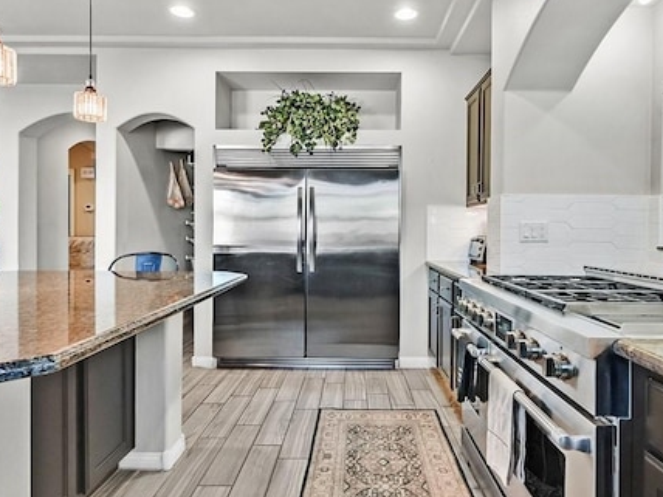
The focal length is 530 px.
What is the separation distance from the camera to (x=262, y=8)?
12.5 feet

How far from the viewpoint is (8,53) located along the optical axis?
240 centimetres

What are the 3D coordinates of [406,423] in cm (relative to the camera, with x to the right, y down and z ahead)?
(45, 103, 317)

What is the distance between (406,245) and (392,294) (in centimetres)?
49

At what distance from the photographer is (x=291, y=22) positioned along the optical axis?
13.3 ft

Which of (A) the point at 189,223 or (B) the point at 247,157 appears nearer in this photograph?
(B) the point at 247,157

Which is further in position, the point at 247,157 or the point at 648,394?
the point at 247,157

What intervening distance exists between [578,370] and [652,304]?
49 centimetres

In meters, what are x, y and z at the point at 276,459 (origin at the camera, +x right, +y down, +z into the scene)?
(-0.27, 1.06, 2.74)

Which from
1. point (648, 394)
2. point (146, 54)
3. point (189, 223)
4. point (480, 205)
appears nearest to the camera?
point (648, 394)

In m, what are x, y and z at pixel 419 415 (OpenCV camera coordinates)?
(0.54, 1.03, 3.30)

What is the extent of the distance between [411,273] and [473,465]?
2.22 m

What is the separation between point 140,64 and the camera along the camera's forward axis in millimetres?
4636

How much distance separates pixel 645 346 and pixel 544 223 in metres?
1.94

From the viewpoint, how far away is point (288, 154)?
4.31 meters

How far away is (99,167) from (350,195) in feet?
7.40

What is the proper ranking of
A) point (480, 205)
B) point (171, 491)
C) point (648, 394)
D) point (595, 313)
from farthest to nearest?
point (480, 205) → point (171, 491) → point (595, 313) → point (648, 394)

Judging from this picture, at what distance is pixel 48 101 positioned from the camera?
548 centimetres

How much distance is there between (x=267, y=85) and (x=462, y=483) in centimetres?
385

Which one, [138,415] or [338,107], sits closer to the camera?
[138,415]

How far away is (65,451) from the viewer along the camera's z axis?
2017 mm

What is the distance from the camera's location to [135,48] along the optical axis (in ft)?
15.1

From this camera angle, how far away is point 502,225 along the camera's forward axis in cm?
305
